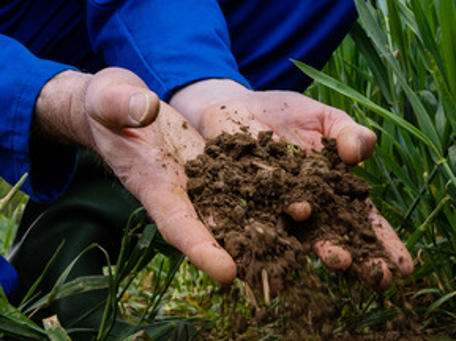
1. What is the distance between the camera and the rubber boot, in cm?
About 98.6 cm.
